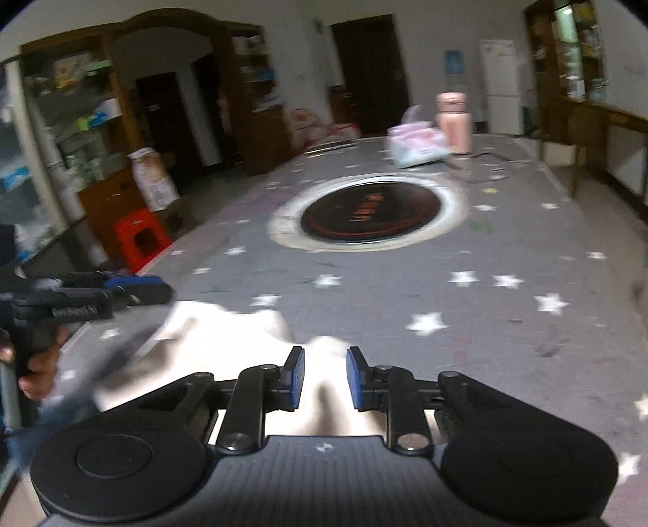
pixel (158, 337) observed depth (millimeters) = 291
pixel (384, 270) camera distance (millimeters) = 312
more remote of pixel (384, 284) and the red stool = red stool
